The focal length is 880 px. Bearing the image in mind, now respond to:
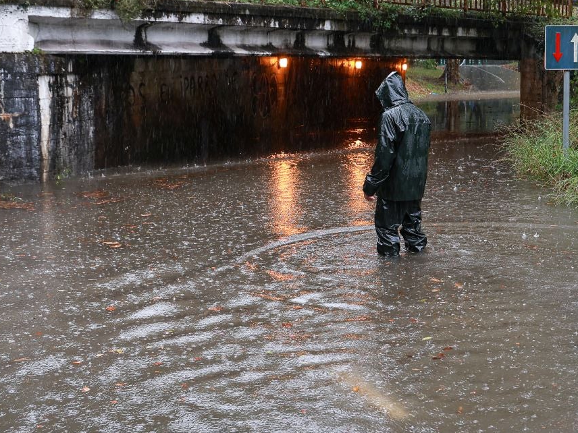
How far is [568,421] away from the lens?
4.68 metres

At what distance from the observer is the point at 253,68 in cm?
2042

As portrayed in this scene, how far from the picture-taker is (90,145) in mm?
16523

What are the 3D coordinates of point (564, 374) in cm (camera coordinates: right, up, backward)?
(171, -99, -537)

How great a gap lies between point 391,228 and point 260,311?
2236 millimetres

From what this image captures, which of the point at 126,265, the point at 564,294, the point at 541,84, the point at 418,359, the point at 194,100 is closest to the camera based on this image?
the point at 418,359

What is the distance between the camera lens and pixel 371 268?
27.9ft

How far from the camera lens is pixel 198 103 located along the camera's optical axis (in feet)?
61.9

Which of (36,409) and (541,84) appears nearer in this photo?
(36,409)

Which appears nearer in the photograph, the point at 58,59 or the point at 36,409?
the point at 36,409

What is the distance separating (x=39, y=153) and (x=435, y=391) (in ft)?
38.3

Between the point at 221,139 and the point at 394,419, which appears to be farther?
the point at 221,139

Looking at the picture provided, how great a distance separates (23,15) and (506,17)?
1359 cm

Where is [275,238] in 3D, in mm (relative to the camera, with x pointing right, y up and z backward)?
(-137, -246, -10232)

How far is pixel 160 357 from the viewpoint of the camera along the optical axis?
20.2 ft

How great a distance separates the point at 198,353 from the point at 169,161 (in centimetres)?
1233

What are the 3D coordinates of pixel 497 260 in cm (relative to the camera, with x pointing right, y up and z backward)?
(209, -44, -863)

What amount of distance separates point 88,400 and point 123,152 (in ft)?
40.0

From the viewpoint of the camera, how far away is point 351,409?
506 centimetres

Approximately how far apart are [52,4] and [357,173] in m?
6.15

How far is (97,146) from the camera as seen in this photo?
54.7 ft

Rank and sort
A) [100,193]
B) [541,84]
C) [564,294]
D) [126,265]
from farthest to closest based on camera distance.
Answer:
[541,84] > [100,193] > [126,265] > [564,294]

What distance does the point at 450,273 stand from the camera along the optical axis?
817 cm
